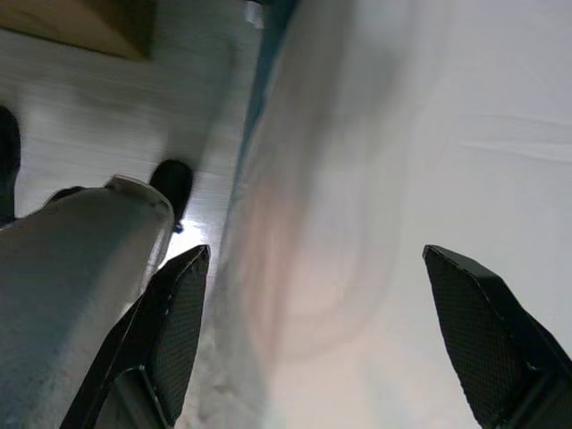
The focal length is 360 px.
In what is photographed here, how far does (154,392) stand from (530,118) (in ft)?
0.835

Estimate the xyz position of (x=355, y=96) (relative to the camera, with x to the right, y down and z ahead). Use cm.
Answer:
(4.2, -6.9, 21.9)

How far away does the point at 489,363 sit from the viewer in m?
0.078

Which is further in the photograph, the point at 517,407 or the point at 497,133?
the point at 497,133

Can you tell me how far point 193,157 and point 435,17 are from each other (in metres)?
0.478

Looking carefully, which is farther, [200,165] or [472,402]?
[200,165]

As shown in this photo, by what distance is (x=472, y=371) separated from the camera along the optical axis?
86mm

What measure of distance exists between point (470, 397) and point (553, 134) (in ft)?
0.673

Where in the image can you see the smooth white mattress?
(428, 180)

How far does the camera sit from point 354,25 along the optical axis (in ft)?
0.711

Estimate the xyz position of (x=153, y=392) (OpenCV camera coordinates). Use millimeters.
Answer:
(-26, 35, 69)

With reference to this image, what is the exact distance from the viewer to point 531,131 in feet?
0.744

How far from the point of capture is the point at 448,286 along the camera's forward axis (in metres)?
0.099

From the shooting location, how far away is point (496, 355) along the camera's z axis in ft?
0.249

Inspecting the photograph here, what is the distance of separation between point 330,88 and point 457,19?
3.42 inches

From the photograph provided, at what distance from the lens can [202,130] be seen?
2.029 feet

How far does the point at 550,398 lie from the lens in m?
0.069

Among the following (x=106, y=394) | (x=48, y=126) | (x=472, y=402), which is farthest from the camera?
(x=48, y=126)
